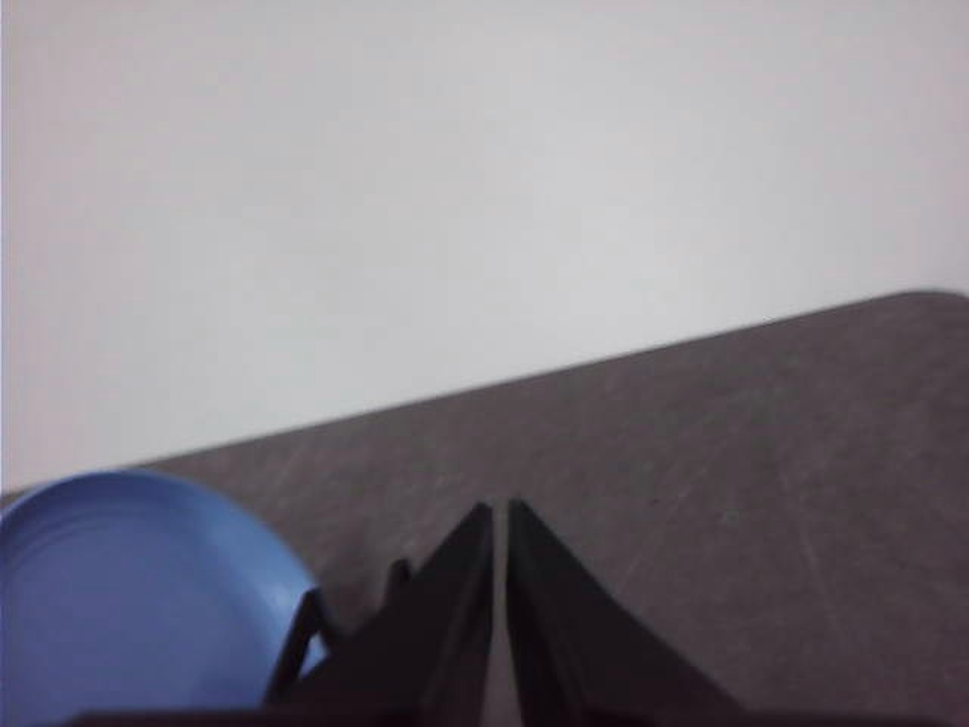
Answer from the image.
Up or down in image to aim the jaws at the blue plate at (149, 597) ... down
the blue plate sideways distance from gripper ... left by 0.19 metres
remaining stroke from the gripper tips to the blue plate ... 0.19 metres
